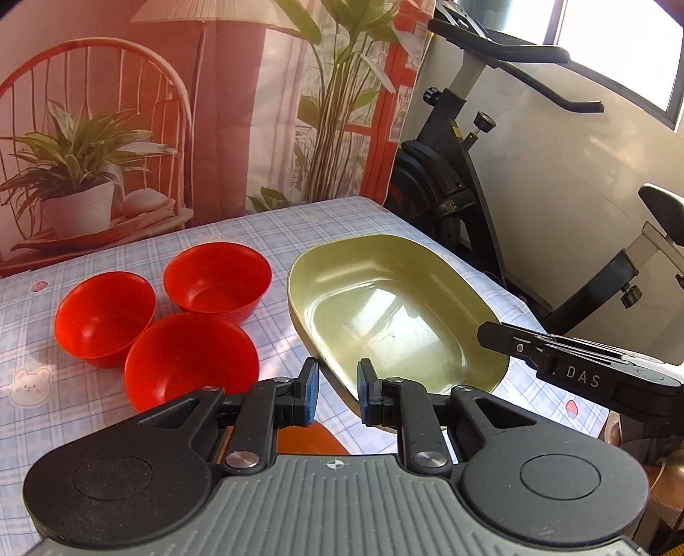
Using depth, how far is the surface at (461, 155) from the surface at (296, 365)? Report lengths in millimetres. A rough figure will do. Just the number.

684

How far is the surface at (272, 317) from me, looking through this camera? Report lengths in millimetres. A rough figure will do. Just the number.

356

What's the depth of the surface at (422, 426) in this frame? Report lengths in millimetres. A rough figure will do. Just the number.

75

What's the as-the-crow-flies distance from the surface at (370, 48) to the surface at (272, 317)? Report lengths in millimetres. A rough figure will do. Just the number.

563

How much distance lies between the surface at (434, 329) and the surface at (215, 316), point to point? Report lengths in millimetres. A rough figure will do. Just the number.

186

